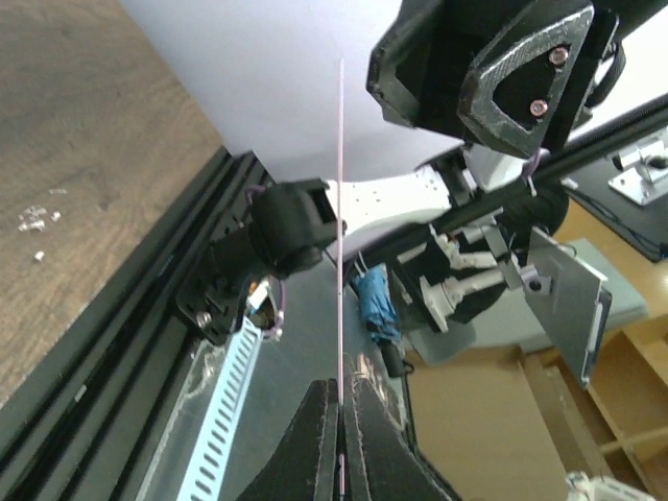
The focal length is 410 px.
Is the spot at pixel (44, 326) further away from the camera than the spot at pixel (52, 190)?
No.
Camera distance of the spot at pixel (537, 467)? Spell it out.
One hundred four inches.
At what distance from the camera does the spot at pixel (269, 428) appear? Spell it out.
Seventeen inches.
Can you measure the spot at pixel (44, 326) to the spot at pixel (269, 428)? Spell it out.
Nine inches.
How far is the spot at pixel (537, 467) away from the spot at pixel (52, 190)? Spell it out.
One hundred twenty-four inches.
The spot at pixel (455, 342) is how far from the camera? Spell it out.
Sixty-three inches.
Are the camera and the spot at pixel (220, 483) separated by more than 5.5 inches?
Yes.
